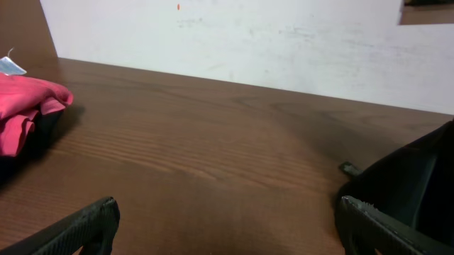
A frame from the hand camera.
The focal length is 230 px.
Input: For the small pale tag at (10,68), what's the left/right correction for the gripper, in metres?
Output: For the small pale tag at (10,68): 0.331 m left.
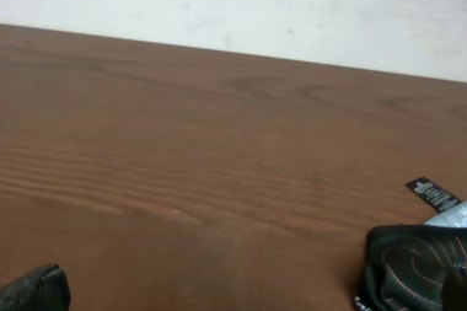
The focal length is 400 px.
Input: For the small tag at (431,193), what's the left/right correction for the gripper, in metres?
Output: For the small tag at (431,193): 0.166 m right.
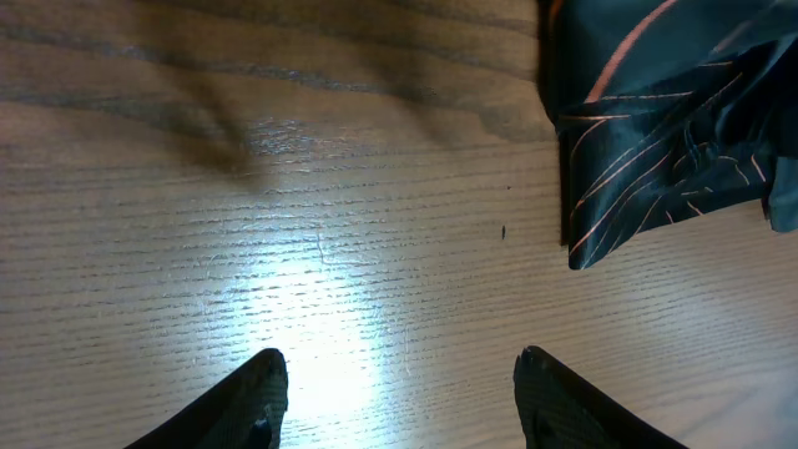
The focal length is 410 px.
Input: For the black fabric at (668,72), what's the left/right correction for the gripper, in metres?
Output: For the black fabric at (668,72): 0.101 m right.
